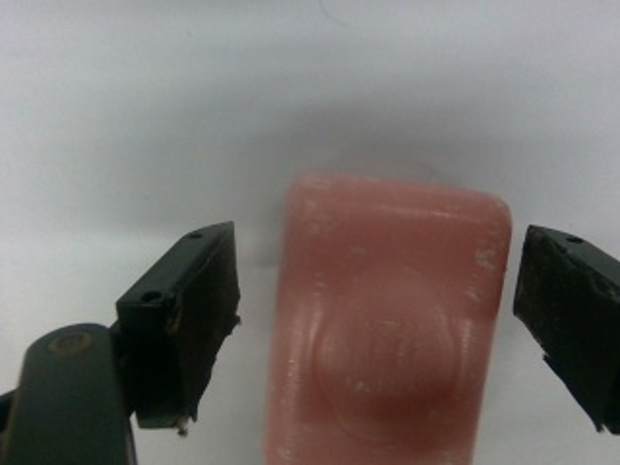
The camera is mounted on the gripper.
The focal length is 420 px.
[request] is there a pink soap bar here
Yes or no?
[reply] Yes
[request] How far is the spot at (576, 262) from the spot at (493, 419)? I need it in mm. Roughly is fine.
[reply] Roughly 76 millimetres in a straight line.
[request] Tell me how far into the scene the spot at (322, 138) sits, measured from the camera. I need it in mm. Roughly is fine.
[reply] Roughly 117 millimetres.
